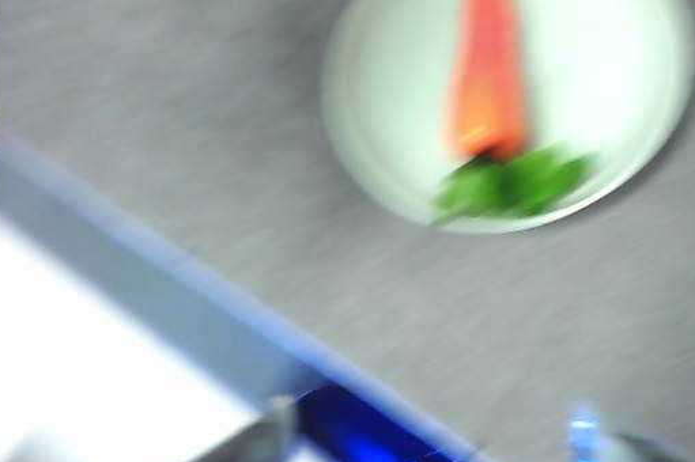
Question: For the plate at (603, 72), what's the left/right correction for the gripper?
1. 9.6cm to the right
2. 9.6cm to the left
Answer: 1.

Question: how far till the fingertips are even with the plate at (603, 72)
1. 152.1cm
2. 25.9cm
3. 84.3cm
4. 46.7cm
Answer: 2.

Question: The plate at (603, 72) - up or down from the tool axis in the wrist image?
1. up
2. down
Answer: 1.

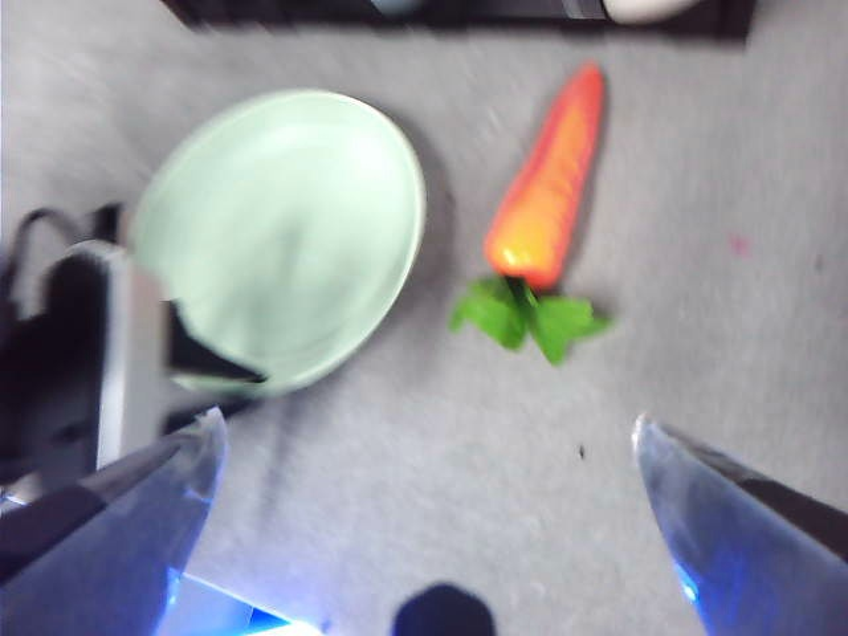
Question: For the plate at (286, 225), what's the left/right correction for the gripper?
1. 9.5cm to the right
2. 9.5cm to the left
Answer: 2.

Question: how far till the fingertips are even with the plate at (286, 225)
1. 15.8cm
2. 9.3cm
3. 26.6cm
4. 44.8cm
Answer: 3.

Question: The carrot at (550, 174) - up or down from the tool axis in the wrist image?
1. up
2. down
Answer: 1.

